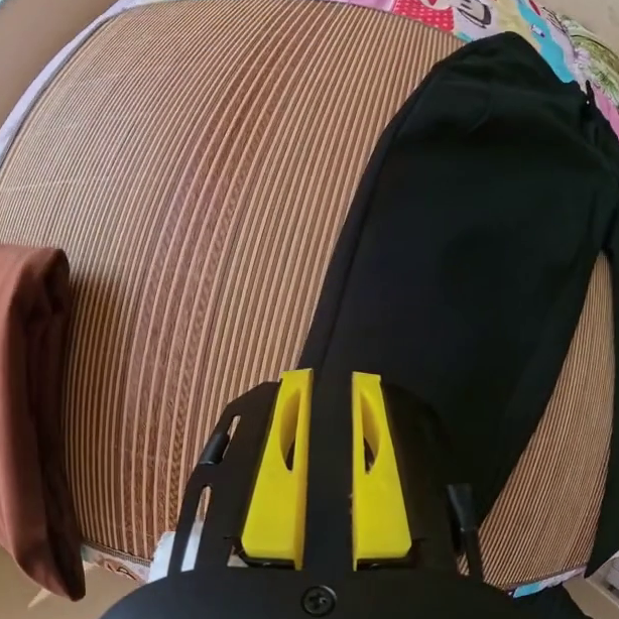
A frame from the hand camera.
<question>How far off is pixel 233,391 from whoever took this picture? No need to be exact. Reply in plain English.</question>
<answer>Measured from the camera, pixel 233,391 is 227 mm away.</answer>
<question>please estimate depth for pixel 111,441
No need to be exact. Reply in plain English.</question>
<answer>The range from the camera to pixel 111,441 is 216 mm.</answer>
<question>What's the distance from my viewpoint to pixel 352,327? No need to be exact. Reply in plain English.</question>
<answer>Pixel 352,327 lies at roughly 227 mm from the camera.</answer>
<question>distance camera pixel 94,413
No need to be exact. Reply in plain English.</question>
<answer>Pixel 94,413 sits 219 mm from the camera.</answer>
<question>Straight-line distance, pixel 547,287 to pixel 94,413? No need to be exact. Reply in plain English.</question>
<answer>The distance from pixel 547,287 to pixel 94,413 is 487 mm.</answer>
<question>how far away is pixel 547,287 from the camera in this shot
No need to be exact. Reply in plain English.</question>
<answer>The range from the camera to pixel 547,287 is 246 mm.</answer>
<question>What's the camera's distance to pixel 510,344? No need to be exact. Reply in plain English.</question>
<answer>The depth at pixel 510,344 is 234 mm.</answer>
<question>What's the distance to pixel 487,393 from the camera position? No need to be exact. Reply in plain English.</question>
<answer>The distance between the lens and pixel 487,393 is 225 mm.</answer>
